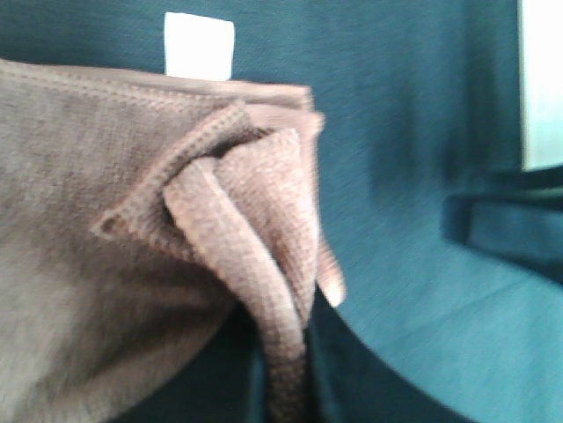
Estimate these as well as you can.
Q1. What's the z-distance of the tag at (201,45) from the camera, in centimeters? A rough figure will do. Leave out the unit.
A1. 19

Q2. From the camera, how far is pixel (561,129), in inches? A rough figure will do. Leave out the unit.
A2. 14

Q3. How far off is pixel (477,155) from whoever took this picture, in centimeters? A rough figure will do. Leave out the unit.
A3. 34

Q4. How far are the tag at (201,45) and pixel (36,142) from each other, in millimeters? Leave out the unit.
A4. 82

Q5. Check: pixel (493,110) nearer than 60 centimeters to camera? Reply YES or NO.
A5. YES.

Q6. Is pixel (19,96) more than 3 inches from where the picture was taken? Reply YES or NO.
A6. YES.

